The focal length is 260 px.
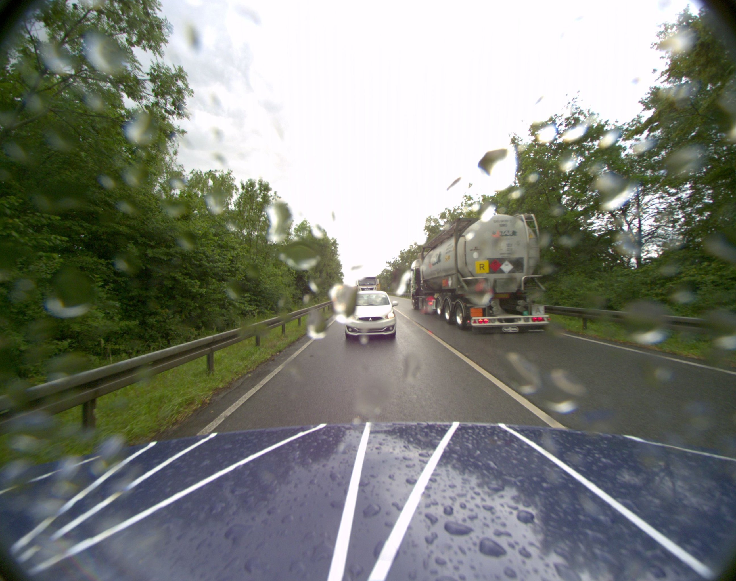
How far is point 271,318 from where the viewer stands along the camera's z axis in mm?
14981

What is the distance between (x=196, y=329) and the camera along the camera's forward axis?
33.5 ft

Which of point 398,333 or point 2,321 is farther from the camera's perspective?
point 398,333

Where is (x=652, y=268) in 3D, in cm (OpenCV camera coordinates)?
(1048, -93, 957)

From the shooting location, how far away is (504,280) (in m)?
7.45

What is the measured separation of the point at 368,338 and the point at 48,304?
6.71 metres

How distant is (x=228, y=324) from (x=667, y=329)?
46.0ft

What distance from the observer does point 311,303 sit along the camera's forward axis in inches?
916

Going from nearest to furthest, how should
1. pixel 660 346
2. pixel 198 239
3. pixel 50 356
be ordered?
pixel 50 356 < pixel 660 346 < pixel 198 239

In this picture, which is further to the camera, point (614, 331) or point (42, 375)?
point (614, 331)

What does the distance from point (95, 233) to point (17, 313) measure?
289 centimetres

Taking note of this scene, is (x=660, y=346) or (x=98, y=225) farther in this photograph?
(x=98, y=225)

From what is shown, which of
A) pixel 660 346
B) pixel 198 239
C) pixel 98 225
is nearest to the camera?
pixel 660 346

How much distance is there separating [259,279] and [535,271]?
13228 millimetres

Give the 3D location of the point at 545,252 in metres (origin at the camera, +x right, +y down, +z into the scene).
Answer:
(4.72, -1.09, 6.93)

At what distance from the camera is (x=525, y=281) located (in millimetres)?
7266

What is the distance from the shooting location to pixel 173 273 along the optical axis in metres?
8.86

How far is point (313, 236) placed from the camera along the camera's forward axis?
31.5 meters

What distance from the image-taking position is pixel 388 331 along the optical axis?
8.18m

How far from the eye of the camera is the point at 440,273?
1127cm

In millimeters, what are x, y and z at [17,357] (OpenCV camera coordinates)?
(-5831, 1066, 4286)

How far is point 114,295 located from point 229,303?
404 centimetres

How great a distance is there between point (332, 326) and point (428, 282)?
5.50m
